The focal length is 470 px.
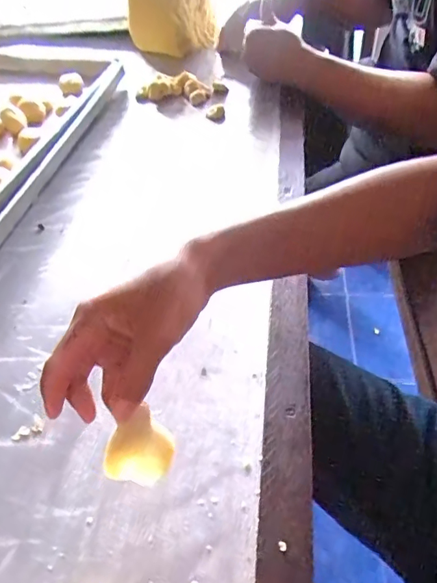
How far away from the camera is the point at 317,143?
2.791 feet

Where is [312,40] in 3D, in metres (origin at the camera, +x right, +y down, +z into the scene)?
(0.214, -0.574, 1.072)

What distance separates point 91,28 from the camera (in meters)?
0.914

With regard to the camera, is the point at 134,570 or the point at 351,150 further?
the point at 351,150

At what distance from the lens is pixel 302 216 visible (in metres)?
0.342

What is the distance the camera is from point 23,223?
552mm

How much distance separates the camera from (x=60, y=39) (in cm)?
91.8

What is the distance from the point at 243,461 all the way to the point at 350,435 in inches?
7.80

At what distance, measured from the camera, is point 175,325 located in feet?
0.931

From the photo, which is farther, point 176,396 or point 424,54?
point 424,54

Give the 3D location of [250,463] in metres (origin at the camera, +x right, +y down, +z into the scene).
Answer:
(0.023, 0.126, 0.340)

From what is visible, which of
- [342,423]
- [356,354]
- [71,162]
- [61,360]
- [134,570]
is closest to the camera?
[61,360]

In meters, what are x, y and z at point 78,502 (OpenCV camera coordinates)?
(-0.100, 0.151, 0.331)

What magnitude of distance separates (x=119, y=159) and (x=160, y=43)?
0.336 meters

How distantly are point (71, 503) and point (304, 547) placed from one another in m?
0.164

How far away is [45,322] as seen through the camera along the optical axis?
44.6 centimetres

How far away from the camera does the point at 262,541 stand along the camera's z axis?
296mm

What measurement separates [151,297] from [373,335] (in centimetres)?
113.6

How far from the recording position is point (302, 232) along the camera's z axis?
349mm

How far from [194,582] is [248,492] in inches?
2.55

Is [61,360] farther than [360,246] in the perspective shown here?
No

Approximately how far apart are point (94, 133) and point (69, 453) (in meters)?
0.497

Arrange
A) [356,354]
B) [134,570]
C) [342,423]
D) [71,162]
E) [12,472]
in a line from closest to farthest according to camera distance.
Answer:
[134,570]
[12,472]
[342,423]
[71,162]
[356,354]
